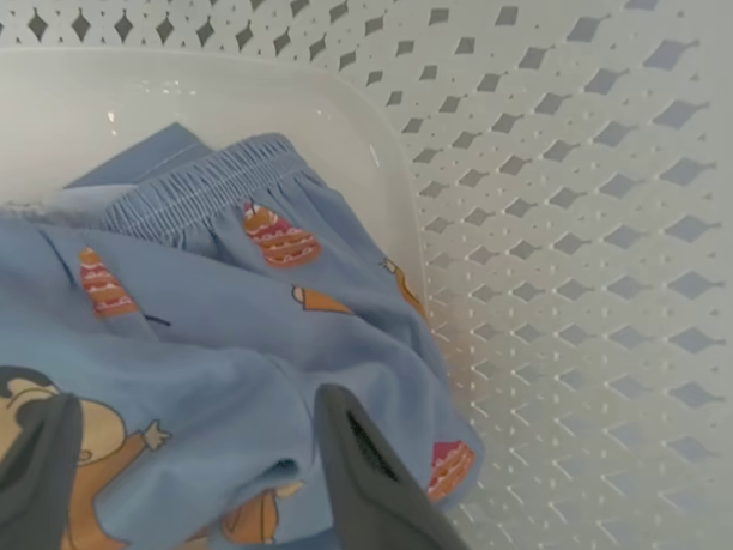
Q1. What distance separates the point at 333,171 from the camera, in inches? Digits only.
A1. 7.6

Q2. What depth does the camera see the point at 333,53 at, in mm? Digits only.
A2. 166

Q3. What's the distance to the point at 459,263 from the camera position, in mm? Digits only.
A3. 185

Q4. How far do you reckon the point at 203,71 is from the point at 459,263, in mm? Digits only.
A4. 93

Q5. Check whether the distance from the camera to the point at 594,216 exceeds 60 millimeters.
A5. yes

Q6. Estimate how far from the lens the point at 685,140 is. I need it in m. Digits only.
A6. 0.132

